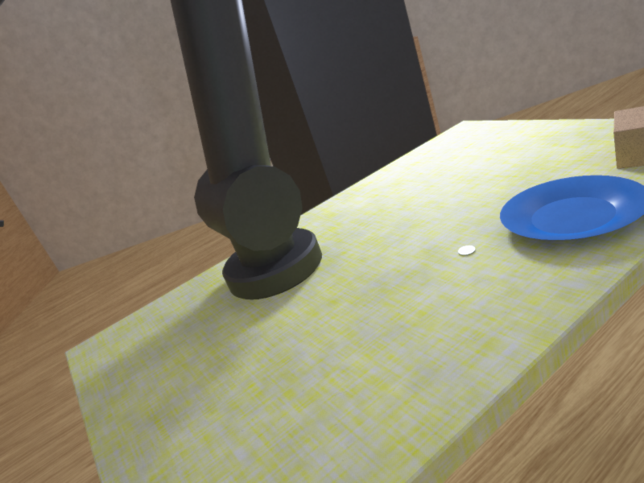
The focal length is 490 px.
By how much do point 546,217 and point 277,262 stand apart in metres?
0.342

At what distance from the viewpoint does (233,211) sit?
60.4cm

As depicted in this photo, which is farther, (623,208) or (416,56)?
(416,56)

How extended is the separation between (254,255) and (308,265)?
74 millimetres

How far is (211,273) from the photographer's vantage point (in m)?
0.795

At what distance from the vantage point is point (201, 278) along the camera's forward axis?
2.596 ft

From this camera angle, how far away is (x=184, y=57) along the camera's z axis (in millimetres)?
594

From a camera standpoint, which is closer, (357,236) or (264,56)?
(357,236)

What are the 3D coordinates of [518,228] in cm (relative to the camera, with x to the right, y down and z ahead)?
(23.0, -1.6, 57.6)

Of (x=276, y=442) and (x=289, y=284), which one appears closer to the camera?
(x=276, y=442)

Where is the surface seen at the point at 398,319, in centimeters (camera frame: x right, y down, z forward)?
(8.1, 8.2, 52.2)

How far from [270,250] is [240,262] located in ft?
0.221

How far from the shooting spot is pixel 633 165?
638 millimetres

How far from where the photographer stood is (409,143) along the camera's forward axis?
1.869 m

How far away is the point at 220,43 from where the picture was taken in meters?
0.574

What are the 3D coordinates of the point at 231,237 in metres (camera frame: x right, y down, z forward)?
(-0.114, -0.006, 0.618)

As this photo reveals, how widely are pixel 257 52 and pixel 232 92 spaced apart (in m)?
1.164

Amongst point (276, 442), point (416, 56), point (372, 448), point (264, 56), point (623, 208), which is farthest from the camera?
point (416, 56)

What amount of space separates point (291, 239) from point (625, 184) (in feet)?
1.373

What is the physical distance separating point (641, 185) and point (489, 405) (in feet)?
1.143

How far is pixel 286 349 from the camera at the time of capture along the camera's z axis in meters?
0.541

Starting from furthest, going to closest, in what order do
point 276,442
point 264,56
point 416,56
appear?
1. point 416,56
2. point 264,56
3. point 276,442

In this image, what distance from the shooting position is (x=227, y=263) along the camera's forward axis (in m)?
0.716
